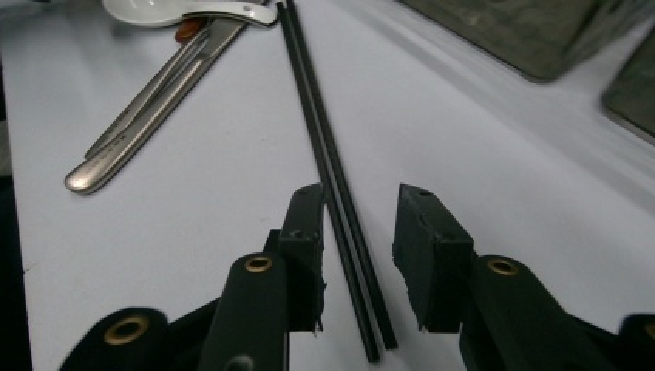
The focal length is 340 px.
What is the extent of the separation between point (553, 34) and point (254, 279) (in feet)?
0.559

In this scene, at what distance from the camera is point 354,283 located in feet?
0.428

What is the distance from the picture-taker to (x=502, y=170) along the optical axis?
148mm

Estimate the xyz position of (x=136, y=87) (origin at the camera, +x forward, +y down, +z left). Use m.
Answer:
(0.223, -0.066, 0.127)

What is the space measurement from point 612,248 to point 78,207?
0.244 metres

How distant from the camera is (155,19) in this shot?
24.6cm

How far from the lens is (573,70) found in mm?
172

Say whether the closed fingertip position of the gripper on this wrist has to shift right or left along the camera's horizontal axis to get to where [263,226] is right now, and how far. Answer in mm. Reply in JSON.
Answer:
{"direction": "left", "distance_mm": 38}

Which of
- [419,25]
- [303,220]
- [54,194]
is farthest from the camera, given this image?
[419,25]

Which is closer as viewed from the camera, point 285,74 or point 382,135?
point 382,135

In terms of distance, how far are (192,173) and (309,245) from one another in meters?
0.125

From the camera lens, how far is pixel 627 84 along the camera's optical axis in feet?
0.461

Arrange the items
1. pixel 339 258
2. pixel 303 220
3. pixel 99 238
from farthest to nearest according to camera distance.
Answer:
pixel 99 238
pixel 339 258
pixel 303 220

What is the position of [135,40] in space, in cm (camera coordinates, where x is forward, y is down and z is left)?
(25.5, -11.0, 14.7)

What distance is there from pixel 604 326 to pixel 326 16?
0.225m

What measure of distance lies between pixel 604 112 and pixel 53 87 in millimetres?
338

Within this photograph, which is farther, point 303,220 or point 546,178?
point 546,178

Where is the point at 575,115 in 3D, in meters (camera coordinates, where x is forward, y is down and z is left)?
(0.157, -0.033, -0.117)

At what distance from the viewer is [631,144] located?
0.145 meters

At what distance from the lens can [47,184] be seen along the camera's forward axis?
0.189 m

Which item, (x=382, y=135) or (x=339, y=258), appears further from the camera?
(x=382, y=135)

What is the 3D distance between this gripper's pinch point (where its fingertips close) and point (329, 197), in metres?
0.042

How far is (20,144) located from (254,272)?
234 millimetres

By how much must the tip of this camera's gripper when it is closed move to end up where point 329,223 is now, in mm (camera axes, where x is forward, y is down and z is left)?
(35, 10, 8)

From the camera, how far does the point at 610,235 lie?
0.126 meters

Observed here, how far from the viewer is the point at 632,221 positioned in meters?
0.128

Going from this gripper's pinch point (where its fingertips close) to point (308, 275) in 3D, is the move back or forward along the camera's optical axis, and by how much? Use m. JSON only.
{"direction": "back", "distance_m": 0.040}
